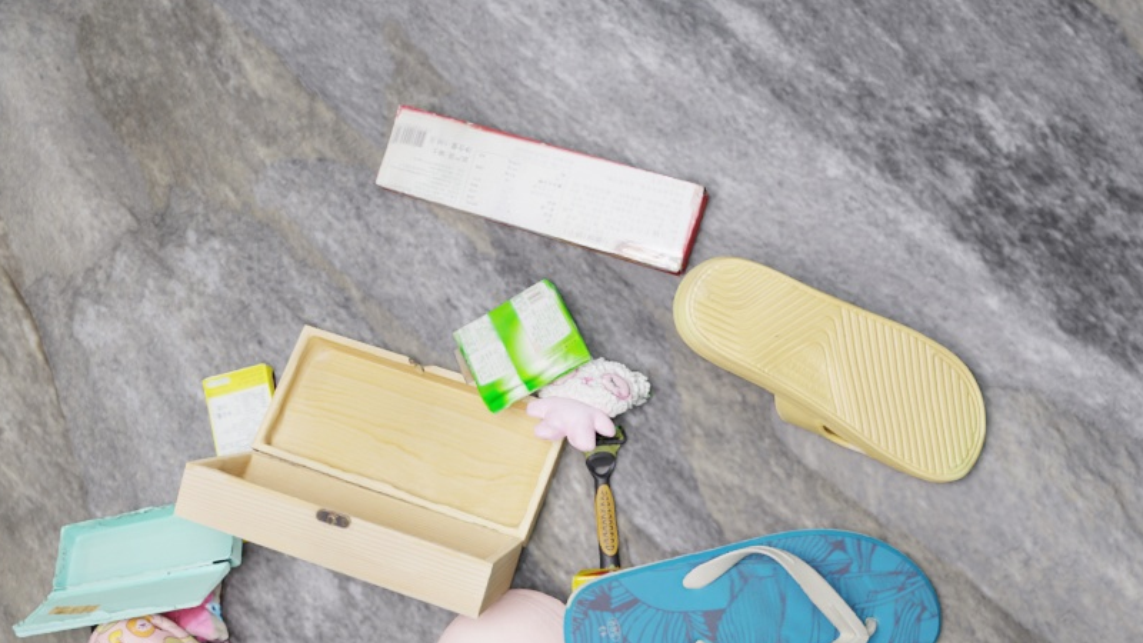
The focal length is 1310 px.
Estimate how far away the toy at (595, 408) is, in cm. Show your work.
Opposite edges: (539, 437), (640, 372)
Real span ≈ 9.7 cm
Apparent span = √((640 - 539)² + (437 - 372)²) = 120 px
Distance from the camera = focal length × real span / apparent span = 1310 × 9.7 / 120 = 105.9 cm
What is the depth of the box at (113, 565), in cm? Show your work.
Opposite edges: (14, 631), (240, 540)
Real span ≈ 20.8 cm
Apparent span = √((240 - 14)² + (631 - 540)²) = 244 px
Distance from the camera = focal length × real span / apparent span = 1310 × 20.8 / 244 = 111.7 cm
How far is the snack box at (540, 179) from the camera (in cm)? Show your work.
Opposite edges: (387, 140), (697, 230)
Real span ≈ 27.2 cm
Apparent span = √((697 - 387)² + (230 - 140)²) = 323 px
Distance from the camera = focal length × real span / apparent span = 1310 × 27.2 / 323 = 110.3 cm
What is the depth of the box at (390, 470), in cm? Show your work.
Opposite edges: (184, 465), (512, 576)
Real span ≈ 27.9 cm
Apparent span = √((512 - 184)² + (576 - 465)²) = 346 px
Distance from the camera = focal length × real span / apparent span = 1310 × 27.9 / 346 = 105.6 cm
